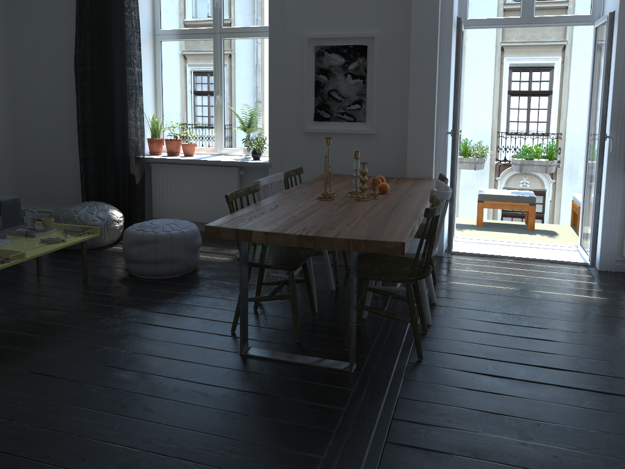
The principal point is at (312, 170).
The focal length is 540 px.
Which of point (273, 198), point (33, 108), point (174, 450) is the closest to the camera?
point (174, 450)

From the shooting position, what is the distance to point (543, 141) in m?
12.1

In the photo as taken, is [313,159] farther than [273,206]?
Yes

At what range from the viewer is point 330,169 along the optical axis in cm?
503

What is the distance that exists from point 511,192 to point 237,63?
3334mm

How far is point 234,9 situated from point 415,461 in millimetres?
4724

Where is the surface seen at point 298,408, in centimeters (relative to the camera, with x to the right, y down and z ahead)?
(-6, 105, 238)

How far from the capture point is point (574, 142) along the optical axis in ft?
39.0

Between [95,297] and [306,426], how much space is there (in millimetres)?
2085

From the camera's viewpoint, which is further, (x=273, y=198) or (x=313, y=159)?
(x=313, y=159)

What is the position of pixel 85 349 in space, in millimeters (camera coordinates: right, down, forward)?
(-1234, 972, 2916)

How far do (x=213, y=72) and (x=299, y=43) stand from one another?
1.27 metres

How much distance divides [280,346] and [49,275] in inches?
86.1

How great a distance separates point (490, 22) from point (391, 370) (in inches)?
136

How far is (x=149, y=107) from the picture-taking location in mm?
5936

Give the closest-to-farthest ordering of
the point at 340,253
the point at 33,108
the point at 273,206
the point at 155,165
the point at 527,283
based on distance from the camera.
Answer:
the point at 273,206, the point at 527,283, the point at 340,253, the point at 155,165, the point at 33,108

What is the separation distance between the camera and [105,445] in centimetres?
211

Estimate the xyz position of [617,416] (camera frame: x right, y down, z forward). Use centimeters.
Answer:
(133, 107, 234)

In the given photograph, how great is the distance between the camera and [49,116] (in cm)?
591

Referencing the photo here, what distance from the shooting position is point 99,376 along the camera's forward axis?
263 cm

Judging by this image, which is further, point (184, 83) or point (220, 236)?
point (184, 83)

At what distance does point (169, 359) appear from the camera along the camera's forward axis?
2.82 meters

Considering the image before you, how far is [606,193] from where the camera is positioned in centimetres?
433
